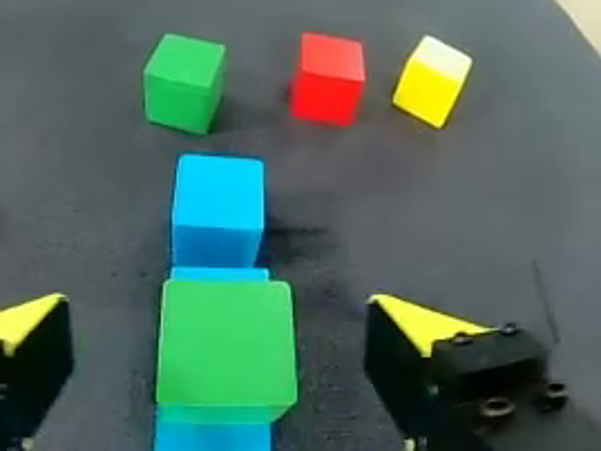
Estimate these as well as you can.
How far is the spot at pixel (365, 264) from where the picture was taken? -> 187 millimetres
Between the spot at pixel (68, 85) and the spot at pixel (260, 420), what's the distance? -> 186 millimetres
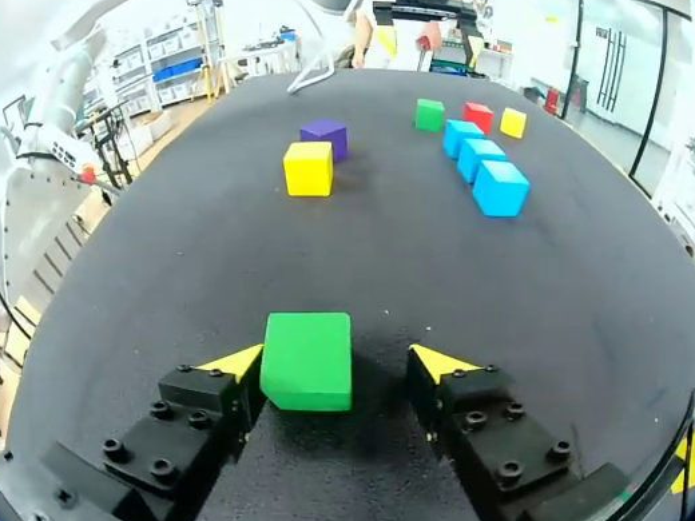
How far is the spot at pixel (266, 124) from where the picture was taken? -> 309 millimetres
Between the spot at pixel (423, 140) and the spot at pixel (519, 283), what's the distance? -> 188 millimetres
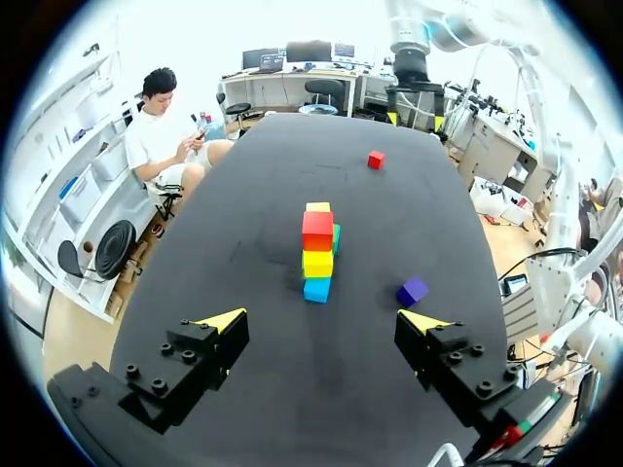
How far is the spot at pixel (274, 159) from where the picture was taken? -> 485 millimetres
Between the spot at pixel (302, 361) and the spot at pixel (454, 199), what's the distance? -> 474 millimetres
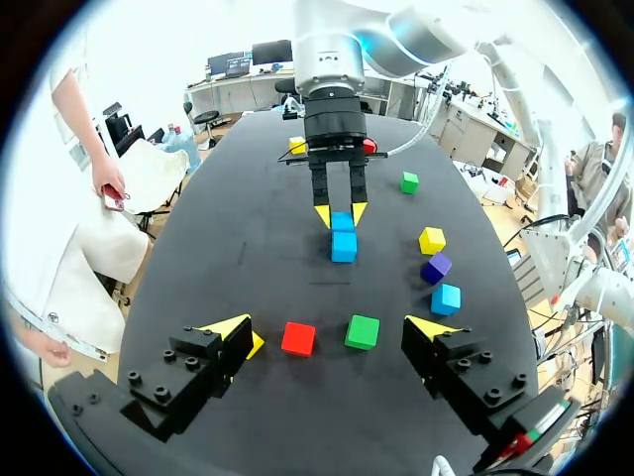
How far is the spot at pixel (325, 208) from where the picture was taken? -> 286 millimetres
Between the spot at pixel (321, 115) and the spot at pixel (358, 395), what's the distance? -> 309 millimetres
